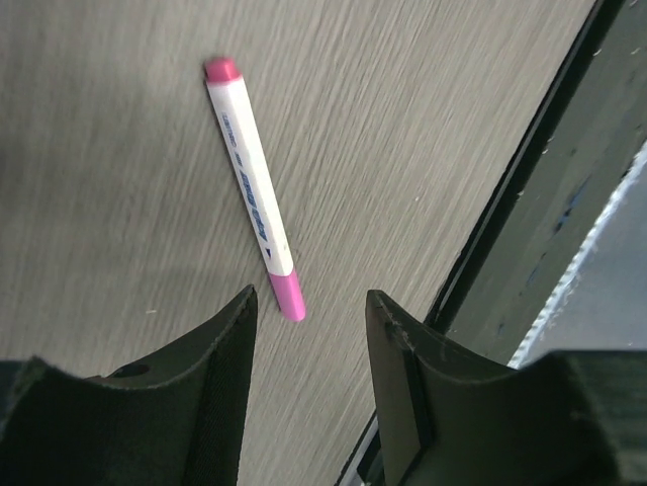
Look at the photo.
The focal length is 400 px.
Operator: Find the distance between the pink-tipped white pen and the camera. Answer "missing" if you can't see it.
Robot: 16.2 cm
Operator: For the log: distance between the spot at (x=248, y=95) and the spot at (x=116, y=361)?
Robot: 12.8 cm
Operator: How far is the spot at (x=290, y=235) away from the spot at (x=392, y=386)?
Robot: 10.5 cm
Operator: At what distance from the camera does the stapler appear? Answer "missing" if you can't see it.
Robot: missing
